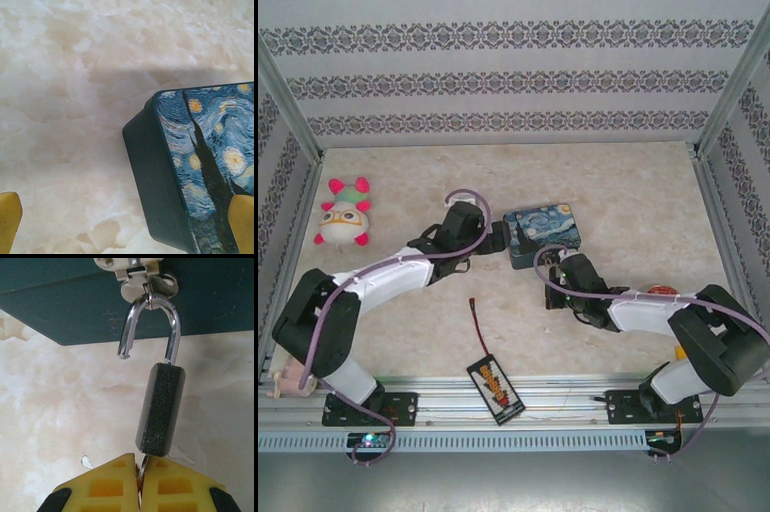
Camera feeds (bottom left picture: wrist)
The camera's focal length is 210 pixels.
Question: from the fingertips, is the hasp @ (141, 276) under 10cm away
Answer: yes

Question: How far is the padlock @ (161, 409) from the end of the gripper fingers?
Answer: That's about 3.9cm.

